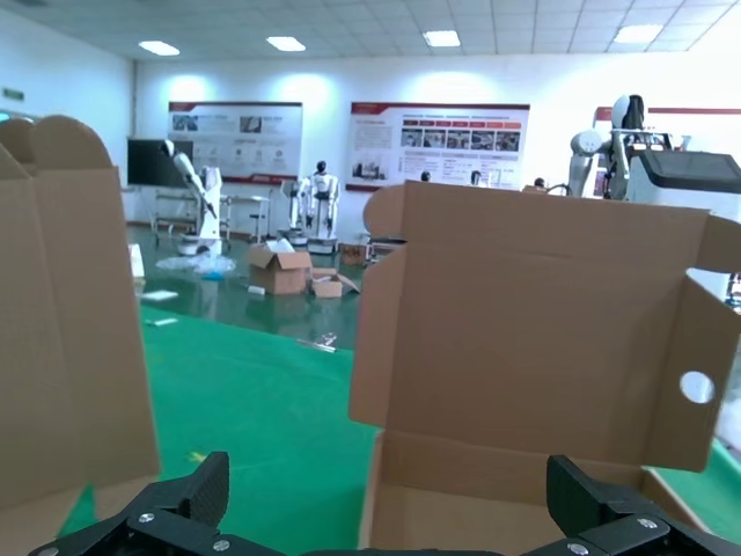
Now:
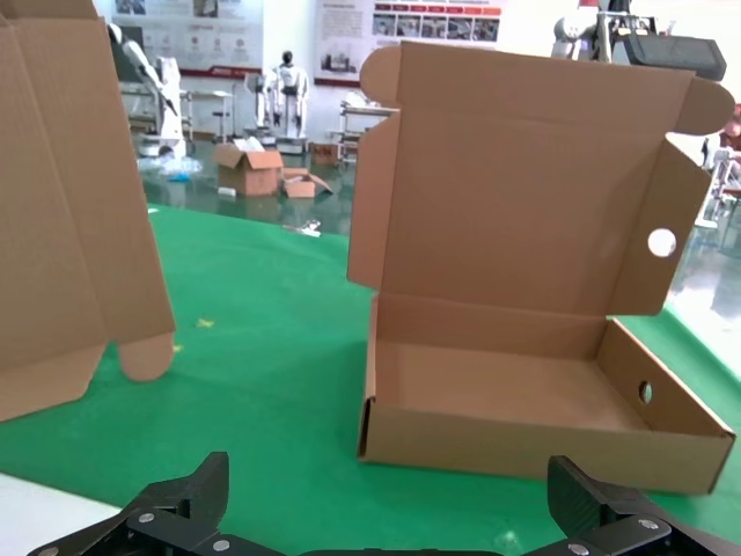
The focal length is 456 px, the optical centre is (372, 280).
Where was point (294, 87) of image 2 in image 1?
[327, 192]
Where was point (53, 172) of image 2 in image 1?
[49, 310]
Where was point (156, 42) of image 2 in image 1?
[205, 153]
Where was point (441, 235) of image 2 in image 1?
[450, 371]
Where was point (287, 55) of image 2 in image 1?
[321, 164]
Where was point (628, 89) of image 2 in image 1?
[641, 226]
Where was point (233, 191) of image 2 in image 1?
[262, 290]
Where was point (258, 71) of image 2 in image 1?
[294, 178]
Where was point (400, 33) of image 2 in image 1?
[426, 144]
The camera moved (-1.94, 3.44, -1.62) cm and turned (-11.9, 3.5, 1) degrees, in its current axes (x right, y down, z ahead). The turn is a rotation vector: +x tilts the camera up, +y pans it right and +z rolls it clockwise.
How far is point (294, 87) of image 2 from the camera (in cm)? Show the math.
Same point in image 1: (327, 192)
Lens distortion: small
With the camera's turn undone = (327, 192) rotated by (11.9, -3.5, -1) degrees = (292, 88)
Parallax in x = 292 - 294 = -2 px, too small to triangulate
Depth ≈ 472.9 cm
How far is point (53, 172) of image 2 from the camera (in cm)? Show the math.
Same point in image 1: (49, 310)
Lens distortion: small
With the camera's turn undone = (49, 310) rotated by (11.9, -3.5, -1) degrees = (3, 220)
Parallax in x = 3 - 53 = -50 px
Pixels from centre = 3 - 372 = -369 px
Depth = (focal length · move right - pixels from centre · move ahead) / parallax = (456 · (-1.94) - (-369) · (-1.62)) / (-50) = (-884.64 - 597.78) / (-50) = -1482.42 / (-50) = 29.6 cm
